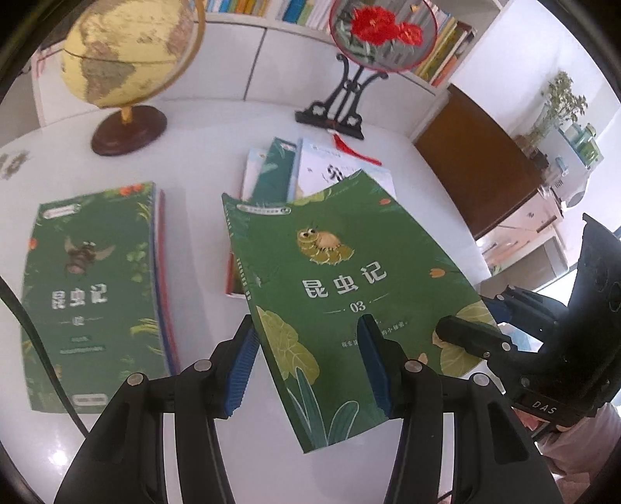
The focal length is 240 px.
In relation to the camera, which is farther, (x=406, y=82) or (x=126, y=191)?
(x=406, y=82)

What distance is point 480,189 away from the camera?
448 mm

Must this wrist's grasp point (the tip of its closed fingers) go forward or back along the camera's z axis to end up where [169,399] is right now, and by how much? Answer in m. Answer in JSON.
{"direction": "back", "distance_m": 0.069}

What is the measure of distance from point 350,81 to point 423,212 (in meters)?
0.293

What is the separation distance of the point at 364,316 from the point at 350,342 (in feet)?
0.107

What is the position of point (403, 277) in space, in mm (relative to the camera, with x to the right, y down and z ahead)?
(71, 15, 168)

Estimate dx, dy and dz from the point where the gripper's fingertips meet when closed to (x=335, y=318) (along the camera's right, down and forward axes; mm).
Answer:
(18, 4, 17)

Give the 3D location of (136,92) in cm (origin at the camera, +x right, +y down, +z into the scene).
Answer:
(-21.0, -20.3, 17.9)

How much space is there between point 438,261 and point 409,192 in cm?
32.1

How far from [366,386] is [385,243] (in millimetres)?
113

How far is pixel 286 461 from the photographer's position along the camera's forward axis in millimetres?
156

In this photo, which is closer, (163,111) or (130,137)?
(130,137)

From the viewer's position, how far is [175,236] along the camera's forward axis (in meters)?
0.225

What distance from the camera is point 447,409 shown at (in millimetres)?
61

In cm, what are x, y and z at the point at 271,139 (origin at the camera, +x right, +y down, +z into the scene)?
(-6.1, -19.7, 36.1)

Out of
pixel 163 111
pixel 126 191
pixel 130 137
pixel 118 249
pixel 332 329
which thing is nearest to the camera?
pixel 332 329

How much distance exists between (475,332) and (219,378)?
14.5 cm

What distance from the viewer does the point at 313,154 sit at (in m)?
0.331

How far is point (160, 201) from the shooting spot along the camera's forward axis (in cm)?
22.3

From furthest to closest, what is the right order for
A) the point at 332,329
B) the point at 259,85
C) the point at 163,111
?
the point at 259,85, the point at 163,111, the point at 332,329

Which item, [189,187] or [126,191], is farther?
[189,187]

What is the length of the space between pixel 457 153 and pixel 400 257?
20.63 inches

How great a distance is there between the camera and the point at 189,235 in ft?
0.764

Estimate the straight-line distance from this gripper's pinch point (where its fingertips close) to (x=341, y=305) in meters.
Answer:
0.035

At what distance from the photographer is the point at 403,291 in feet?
0.530

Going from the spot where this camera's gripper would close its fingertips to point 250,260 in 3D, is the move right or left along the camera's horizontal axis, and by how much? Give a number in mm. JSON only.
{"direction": "left", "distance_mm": 39}

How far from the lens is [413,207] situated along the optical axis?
415mm
